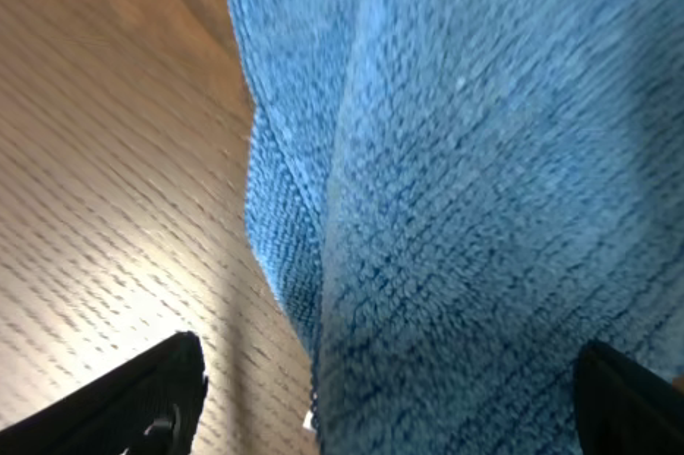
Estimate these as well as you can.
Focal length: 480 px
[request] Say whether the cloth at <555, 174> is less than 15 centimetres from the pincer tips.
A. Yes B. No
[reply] A
